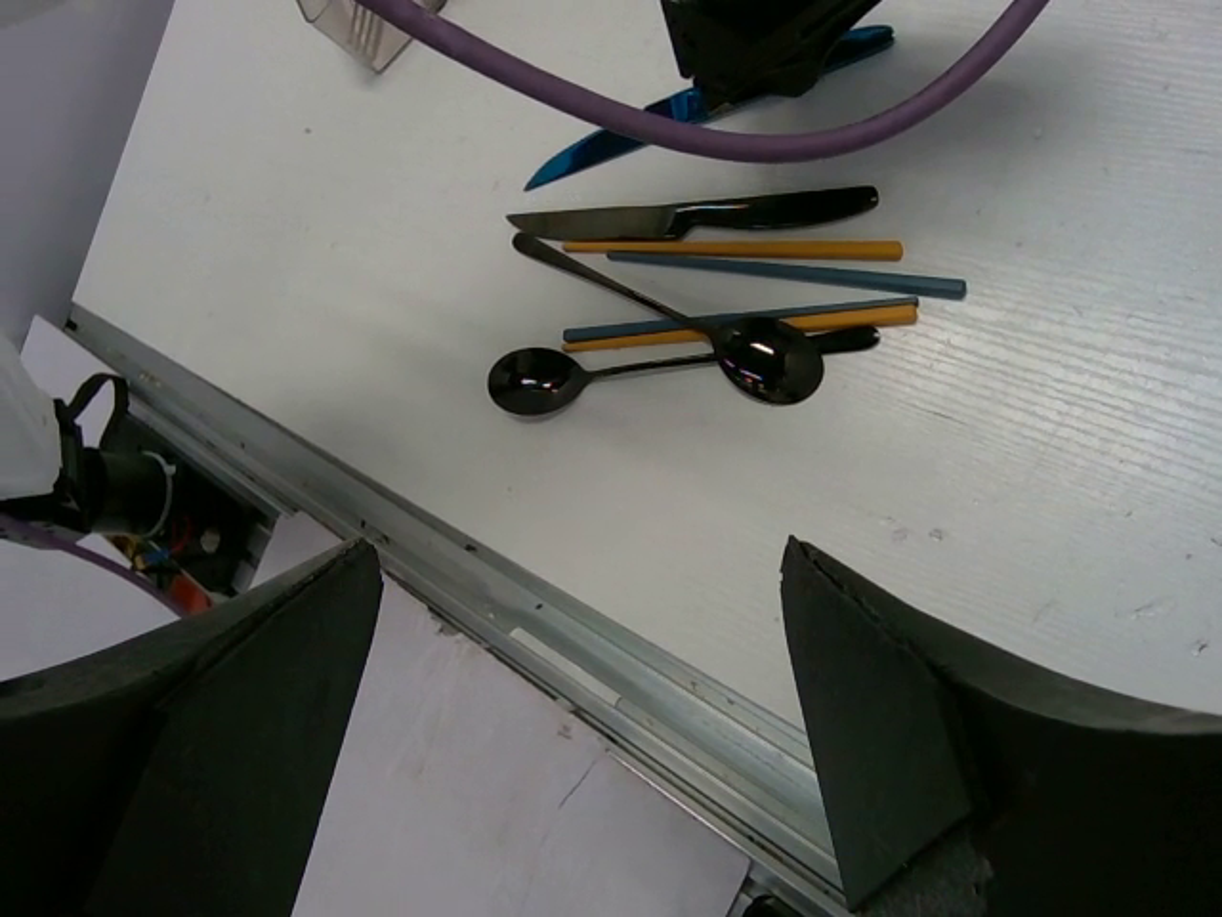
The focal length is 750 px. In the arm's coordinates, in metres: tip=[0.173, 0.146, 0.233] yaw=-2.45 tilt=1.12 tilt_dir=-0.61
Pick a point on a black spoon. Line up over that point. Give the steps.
Black spoon: at (766, 354)
Spot straight below the gripper: (829, 577)
Offset right in the picture ≈ -0.024 m
Offset up in the picture ≈ 0.106 m
Picture right, in the arm's axes = (cos(yaw), sin(yaw)) = (cos(-2.45), sin(-2.45)) = (-0.770, -0.638)
Picture up, in the arm's axes = (-sin(yaw), cos(yaw)) = (0.638, -0.770)
Move = offset right × picture right + offset up × picture up = -0.024 × (-0.770, -0.638) + 0.106 × (0.638, -0.770) = (0.086, -0.066) m
Target = tip + move = (0.173, 0.146) + (0.086, -0.066) = (0.259, 0.080) m
Length of the move = √(0.086² + (-0.066)²) = 0.108 m
Lined up before the move (within 0.02 m)? 0.108 ≥ 0.02, so no
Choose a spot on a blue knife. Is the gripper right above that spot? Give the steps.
Blue knife: at (863, 42)
Spot straight below the gripper: (829, 577)
Offset right in the picture ≈ 0.031 m
Offset up in the picture ≈ 0.256 m
Picture right, in the arm's axes = (cos(yaw), sin(yaw)) = (cos(-2.45), sin(-2.45)) = (-0.770, -0.638)
Picture up, in the arm's axes = (-sin(yaw), cos(yaw)) = (0.638, -0.770)
Move = offset right × picture right + offset up × picture up = 0.031 × (-0.770, -0.638) + 0.256 × (0.638, -0.770) = (0.139, -0.217) m
Target = tip + move = (0.173, 0.146) + (0.139, -0.217) = (0.312, -0.071) m
Length of the move = √(0.139² + (-0.217)²) = 0.258 m
Lined up (within 0.02 m)? 0.258 ≥ 0.02, so no
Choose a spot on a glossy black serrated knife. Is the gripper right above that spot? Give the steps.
Glossy black serrated knife: at (808, 209)
Spot straight below the gripper: (829, 577)
Offset right in the picture ≈ 0.000 m
Offset up in the picture ≈ 0.178 m
Picture right, in the arm's axes = (cos(yaw), sin(yaw)) = (cos(-2.45), sin(-2.45)) = (-0.770, -0.638)
Picture up, in the arm's axes = (-sin(yaw), cos(yaw)) = (0.638, -0.770)
Move = offset right × picture right + offset up × picture up = 0.000 × (-0.770, -0.638) + 0.178 × (0.638, -0.770) = (0.114, -0.137) m
Target = tip + move = (0.173, 0.146) + (0.114, -0.137) = (0.287, 0.009) m
Length of the move = √(0.114² + (-0.137)²) = 0.178 m
Lined up (within 0.02 m)? 0.178 ≥ 0.02, so no
